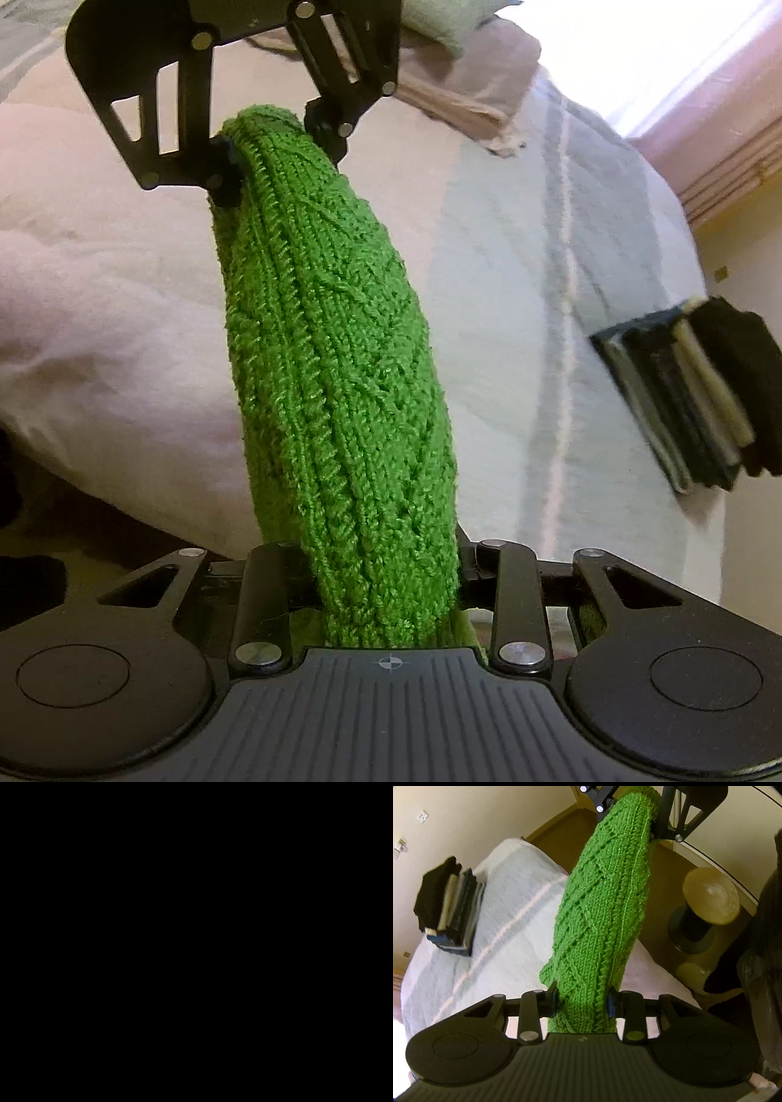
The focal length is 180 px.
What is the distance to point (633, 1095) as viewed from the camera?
1.40 inches

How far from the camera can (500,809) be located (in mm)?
1045

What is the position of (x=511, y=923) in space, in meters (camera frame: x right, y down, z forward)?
(-0.237, -0.075, 0.531)

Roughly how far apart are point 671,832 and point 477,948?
0.632 metres

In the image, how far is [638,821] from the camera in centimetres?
11.8

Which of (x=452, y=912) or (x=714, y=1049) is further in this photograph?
(x=452, y=912)

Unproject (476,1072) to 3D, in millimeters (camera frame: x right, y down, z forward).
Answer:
(-35, 39, 39)

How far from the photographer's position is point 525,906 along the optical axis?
1.744 feet

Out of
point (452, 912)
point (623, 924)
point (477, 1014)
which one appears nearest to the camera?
point (477, 1014)

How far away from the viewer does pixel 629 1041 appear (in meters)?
0.061

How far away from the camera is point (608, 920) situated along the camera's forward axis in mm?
118

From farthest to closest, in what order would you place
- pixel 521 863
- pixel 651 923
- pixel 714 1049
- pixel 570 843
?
pixel 570 843, pixel 651 923, pixel 521 863, pixel 714 1049

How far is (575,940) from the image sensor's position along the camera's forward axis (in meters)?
0.124

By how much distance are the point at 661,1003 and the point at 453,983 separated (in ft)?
2.398

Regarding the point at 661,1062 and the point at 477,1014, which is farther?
the point at 477,1014

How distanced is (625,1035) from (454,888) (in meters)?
0.681

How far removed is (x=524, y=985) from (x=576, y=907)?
0.388 meters

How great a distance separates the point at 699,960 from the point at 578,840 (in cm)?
131.8

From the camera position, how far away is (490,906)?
587 millimetres

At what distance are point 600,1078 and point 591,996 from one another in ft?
0.240

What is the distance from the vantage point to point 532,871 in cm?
57.5

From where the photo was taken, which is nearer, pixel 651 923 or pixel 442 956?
pixel 442 956

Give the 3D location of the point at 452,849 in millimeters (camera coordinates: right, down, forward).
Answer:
(-1133, -815, 1033)
